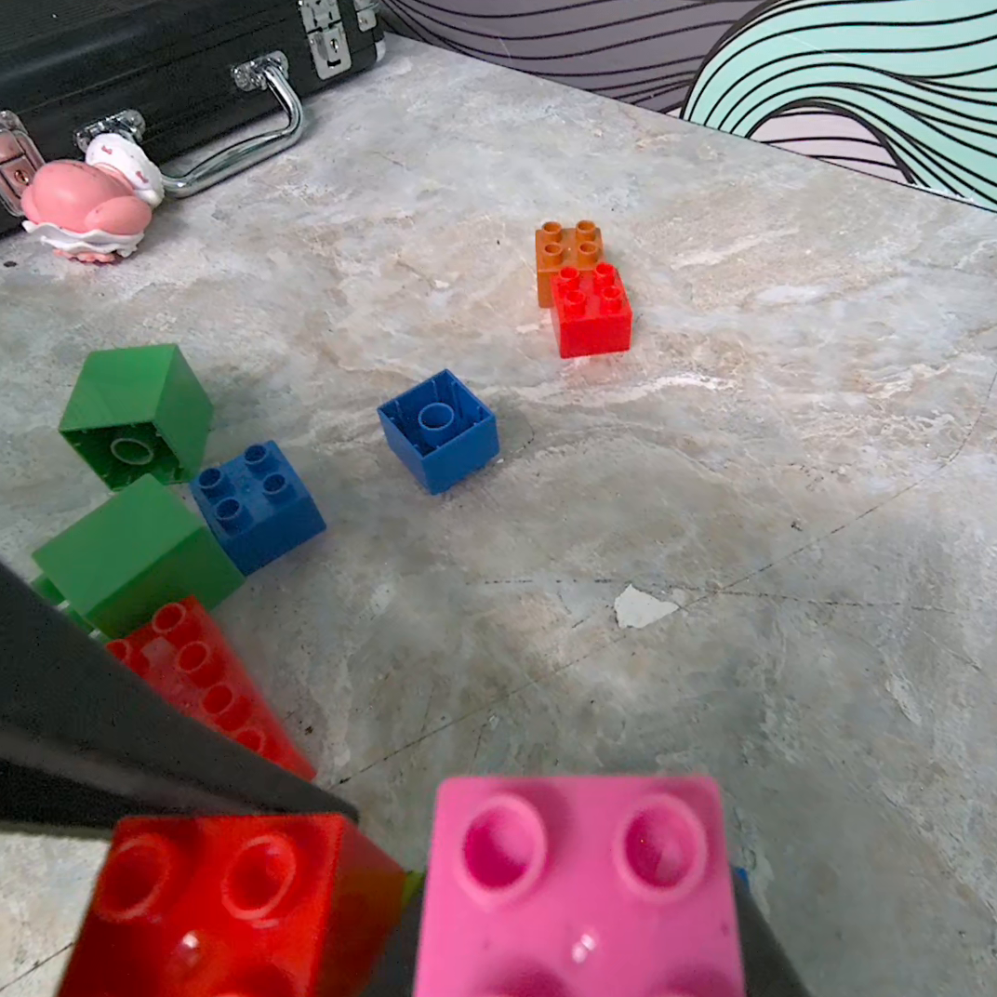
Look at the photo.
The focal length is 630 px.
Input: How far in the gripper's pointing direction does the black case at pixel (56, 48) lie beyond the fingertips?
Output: about 31.3 centimetres
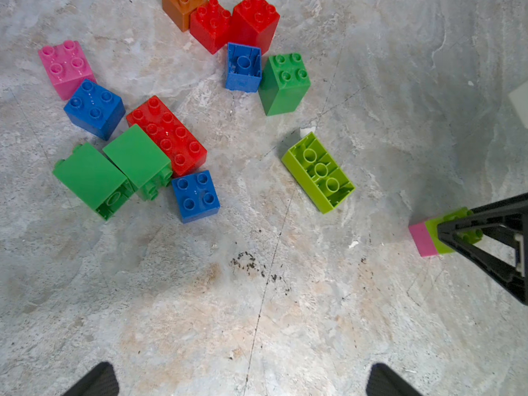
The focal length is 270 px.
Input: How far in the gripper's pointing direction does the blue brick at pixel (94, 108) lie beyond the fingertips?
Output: about 16.1 centimetres
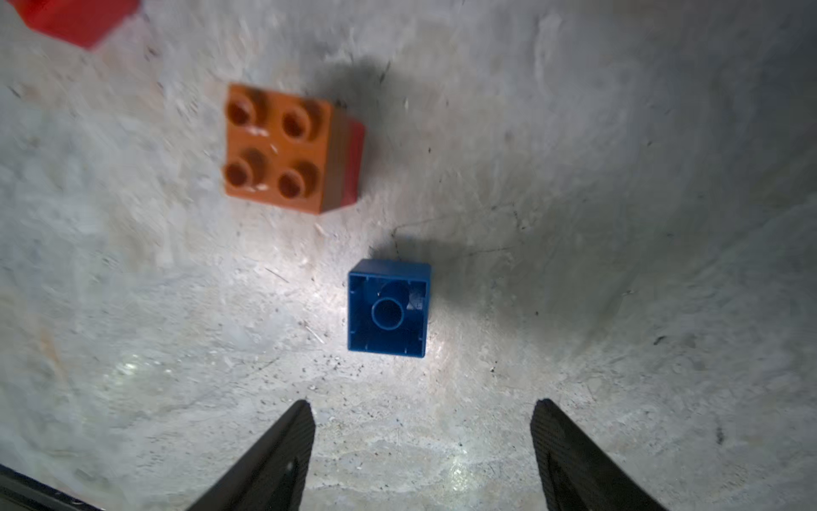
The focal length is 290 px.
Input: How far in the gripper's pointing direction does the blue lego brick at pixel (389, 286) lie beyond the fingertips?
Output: about 3.5 centimetres
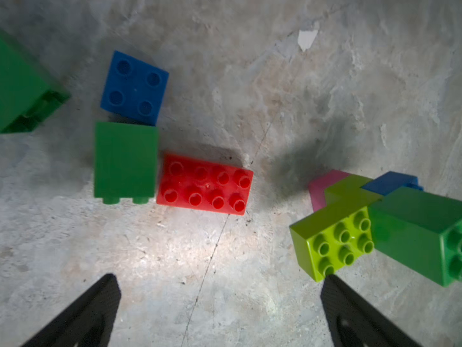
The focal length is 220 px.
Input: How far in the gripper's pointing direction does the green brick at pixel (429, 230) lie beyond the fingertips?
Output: about 2.3 centimetres
